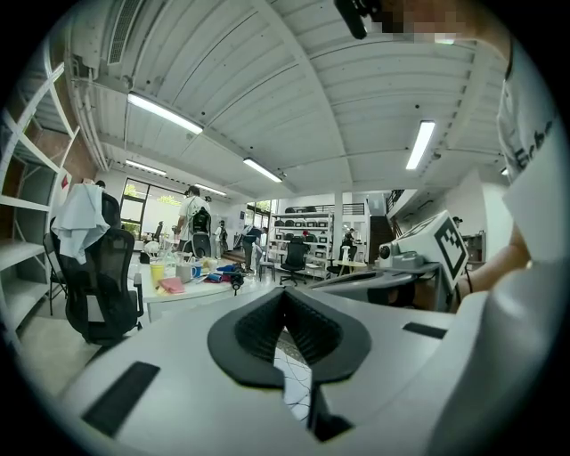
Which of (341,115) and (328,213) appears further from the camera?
(328,213)

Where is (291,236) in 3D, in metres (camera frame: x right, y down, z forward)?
(0.283, 0.410, 3.981)

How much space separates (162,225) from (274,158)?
4.49 metres

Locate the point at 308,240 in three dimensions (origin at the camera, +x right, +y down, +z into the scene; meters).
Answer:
(0.750, 0.518, 3.752)

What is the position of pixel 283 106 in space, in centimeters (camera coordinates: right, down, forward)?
(2.2, -167.0, 156.8)

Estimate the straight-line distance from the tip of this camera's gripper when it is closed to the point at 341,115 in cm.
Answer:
237.6

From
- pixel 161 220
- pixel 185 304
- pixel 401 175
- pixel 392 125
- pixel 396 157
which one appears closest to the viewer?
pixel 185 304

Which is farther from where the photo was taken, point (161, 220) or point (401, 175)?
point (161, 220)

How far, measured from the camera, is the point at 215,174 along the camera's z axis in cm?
380.4

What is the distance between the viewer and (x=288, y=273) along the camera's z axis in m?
3.73

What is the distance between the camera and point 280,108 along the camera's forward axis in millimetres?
1604

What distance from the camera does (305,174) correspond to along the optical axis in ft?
11.50

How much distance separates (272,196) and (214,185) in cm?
209.5

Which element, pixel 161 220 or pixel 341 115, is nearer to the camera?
pixel 341 115

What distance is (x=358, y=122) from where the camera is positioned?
64.27 inches

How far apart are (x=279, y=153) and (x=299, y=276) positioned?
3.05 metres

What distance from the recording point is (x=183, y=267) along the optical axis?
0.59 meters

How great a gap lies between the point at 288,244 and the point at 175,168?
3.81 metres

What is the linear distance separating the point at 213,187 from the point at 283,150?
10.017 feet

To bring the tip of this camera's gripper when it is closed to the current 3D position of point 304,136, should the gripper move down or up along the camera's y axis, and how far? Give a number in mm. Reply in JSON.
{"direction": "up", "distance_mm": 1613}

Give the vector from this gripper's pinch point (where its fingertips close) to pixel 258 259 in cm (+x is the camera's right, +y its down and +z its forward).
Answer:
(-57.9, 84.5, 305.9)

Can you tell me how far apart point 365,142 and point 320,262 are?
298.4 centimetres

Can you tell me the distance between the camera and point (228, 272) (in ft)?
2.37

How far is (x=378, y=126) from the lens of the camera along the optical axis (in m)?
1.58

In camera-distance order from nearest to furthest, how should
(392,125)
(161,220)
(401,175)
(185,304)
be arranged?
(185,304)
(392,125)
(401,175)
(161,220)

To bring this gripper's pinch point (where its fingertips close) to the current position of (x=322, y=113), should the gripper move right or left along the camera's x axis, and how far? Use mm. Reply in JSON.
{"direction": "right", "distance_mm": 592}

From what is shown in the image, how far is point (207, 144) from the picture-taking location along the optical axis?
2416 mm
